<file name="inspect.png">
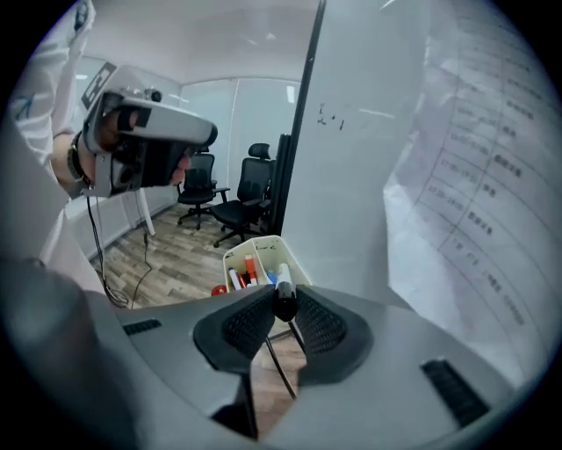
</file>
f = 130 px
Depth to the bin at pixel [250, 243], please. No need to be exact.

22 cm

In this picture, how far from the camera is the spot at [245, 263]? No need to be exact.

23 cm

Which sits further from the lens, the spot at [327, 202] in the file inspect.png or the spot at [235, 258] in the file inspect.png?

the spot at [235, 258] in the file inspect.png

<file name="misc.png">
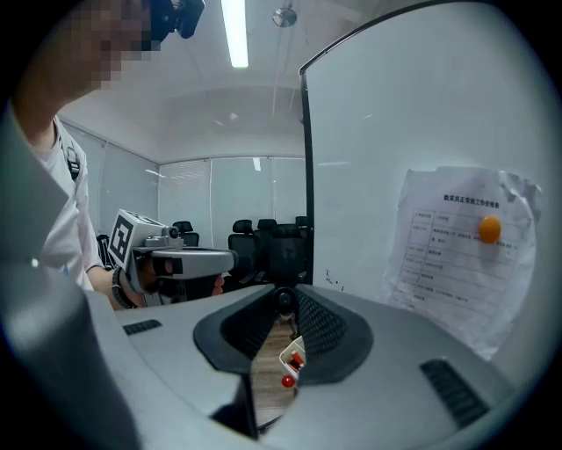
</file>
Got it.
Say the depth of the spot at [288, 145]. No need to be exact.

235 cm

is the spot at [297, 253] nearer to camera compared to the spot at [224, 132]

yes

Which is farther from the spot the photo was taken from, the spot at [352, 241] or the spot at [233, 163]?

the spot at [233, 163]

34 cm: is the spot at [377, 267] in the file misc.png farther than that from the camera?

no

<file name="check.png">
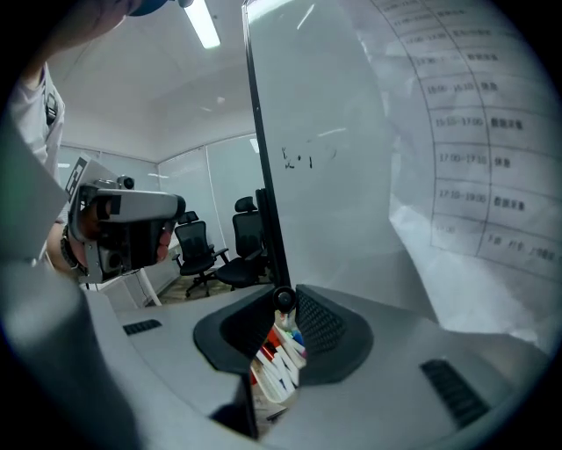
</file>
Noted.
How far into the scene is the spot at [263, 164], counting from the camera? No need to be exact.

18 cm

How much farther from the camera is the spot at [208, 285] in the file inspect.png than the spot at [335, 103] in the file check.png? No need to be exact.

107 cm

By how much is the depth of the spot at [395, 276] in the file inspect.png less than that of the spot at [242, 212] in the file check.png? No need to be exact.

165 cm

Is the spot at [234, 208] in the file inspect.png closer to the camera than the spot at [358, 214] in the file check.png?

no

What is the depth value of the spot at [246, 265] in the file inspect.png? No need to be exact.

23 cm

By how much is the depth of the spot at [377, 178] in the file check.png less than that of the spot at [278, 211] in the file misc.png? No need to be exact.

237 cm

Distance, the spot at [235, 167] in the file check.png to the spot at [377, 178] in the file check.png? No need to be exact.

250 cm

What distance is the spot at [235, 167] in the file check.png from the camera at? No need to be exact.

218 cm

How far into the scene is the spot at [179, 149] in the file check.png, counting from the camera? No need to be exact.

202 cm

